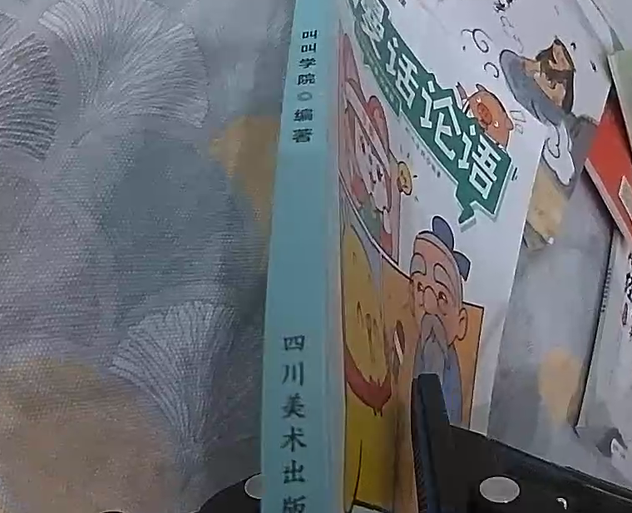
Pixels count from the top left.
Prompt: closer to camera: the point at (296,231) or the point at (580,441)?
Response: the point at (296,231)

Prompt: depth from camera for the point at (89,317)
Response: 11.1 cm

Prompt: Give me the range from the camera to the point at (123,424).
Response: 11.2 cm

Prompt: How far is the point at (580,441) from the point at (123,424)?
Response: 25.3 cm

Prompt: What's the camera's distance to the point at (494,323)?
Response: 19.8 cm

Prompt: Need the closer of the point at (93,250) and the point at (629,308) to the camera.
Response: the point at (93,250)

